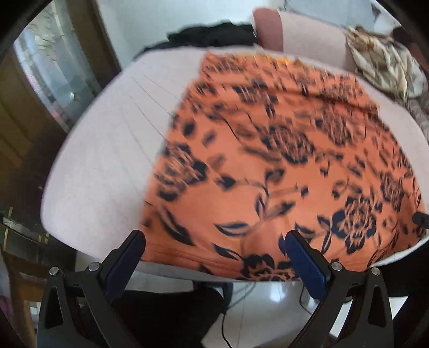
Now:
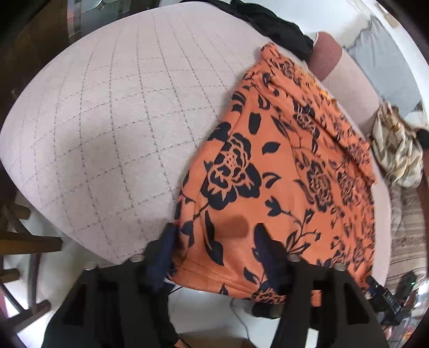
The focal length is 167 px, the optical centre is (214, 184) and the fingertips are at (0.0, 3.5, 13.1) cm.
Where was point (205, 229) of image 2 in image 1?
[167, 220]
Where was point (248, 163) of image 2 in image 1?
[190, 159]
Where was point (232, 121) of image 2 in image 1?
[169, 136]
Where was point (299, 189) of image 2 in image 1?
[249, 157]
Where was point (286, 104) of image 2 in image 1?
[227, 94]
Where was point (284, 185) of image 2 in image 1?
[232, 160]
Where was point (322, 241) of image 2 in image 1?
[314, 194]
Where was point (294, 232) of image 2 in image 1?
[259, 197]
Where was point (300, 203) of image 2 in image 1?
[254, 167]
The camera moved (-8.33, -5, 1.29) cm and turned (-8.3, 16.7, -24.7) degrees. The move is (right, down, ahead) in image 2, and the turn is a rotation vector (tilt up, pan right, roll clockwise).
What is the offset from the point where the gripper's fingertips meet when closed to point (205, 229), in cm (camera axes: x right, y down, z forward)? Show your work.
In image 1: (167, 220)
Lens distortion: small
Corrected for the turn = (167, 220) rotated by (8.3, -16.7, 24.7) degrees = (103, 162)
Shift in x = 103 - 205 = -102 px
Pixels from centre = 103 - 214 = -111 px
Depth = (focal length * move right - pixels from centre * move ahead) / shift = (167 * (-8.33) - (-111) * 1.29) / (-102) = (-1391.11 - (-143.19)) / (-102) = -1247.92 / (-102) = 12.2 cm
Right of the camera ~ -0.7 cm
Down from the camera ~ 3.5 cm
Offset = (right, down, depth) - fingertips = (-0.7, 3.5, 12.2) - (0.0, 3.5, 13.1) = (-0.7, 0.0, -0.9) cm
Between the fingers? yes
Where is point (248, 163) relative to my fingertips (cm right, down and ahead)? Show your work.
In image 1: (190, 159)
Lens distortion: small
Corrected for the turn = (190, 159) rotated by (8.3, -16.7, 24.7) degrees = (157, 111)
Shift in x = 157 - 248 = -91 px
Pixels from centre = 157 - 214 = -57 px
Depth = (focal length * move right - pixels from centre * move ahead) / shift = (167 * (-8.33) - (-57) * 1.29) / (-91) = (-1391.11 - (-73.53)) / (-91) = -1317.58 / (-91) = 14.5 cm
Right of the camera = (x - centre x) * depth / focal length = (248 - 214) * 14.5 / 167 = 3.0 cm
Down from the camera = (y - centre y) * depth / focal length = (163 - 184) * 14.5 / 167 = -1.8 cm
Offset = (right, down, depth) - fingertips = (3.0, -1.8, 14.5) - (0.0, 3.5, 13.1) = (3.0, -5.3, 1.4) cm
Between the fingers? no
